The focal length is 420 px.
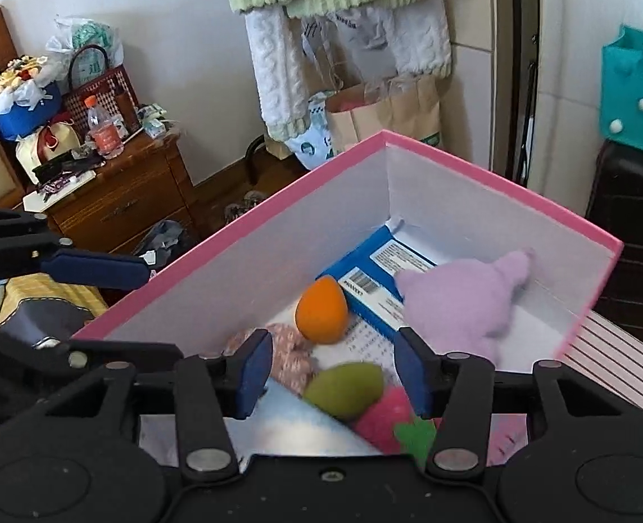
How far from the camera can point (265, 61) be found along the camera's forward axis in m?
0.832

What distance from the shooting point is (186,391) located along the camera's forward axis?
3.45 inches

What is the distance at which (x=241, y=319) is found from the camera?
0.307m

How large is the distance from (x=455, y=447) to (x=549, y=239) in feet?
0.715

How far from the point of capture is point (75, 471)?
5.2 cm

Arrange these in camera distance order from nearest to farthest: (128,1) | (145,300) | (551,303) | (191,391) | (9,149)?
(191,391), (145,300), (551,303), (9,149), (128,1)

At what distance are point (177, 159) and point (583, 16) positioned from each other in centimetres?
102.1

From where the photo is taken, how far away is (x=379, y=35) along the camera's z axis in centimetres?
115.4

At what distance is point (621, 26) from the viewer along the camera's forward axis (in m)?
0.553

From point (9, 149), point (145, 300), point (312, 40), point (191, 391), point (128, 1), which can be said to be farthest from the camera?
point (312, 40)

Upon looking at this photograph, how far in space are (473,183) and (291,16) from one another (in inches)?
27.69

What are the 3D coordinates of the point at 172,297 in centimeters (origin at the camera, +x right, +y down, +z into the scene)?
(-9.5, 2.4, 25.6)

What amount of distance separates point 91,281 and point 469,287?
0.725 feet

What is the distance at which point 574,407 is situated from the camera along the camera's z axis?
8.1cm

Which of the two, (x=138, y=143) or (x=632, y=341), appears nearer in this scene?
(x=632, y=341)

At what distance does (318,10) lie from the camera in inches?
29.37

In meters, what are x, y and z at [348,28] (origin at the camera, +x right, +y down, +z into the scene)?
(0.081, -0.730, 1.172)

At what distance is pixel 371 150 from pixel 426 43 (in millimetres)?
873

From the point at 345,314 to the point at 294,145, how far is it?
40.54 inches

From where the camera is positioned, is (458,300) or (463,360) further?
(458,300)

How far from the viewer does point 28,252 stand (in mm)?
161

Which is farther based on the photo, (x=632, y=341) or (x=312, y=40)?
(x=312, y=40)

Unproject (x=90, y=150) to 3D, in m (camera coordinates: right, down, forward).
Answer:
(-0.605, -0.283, 0.947)
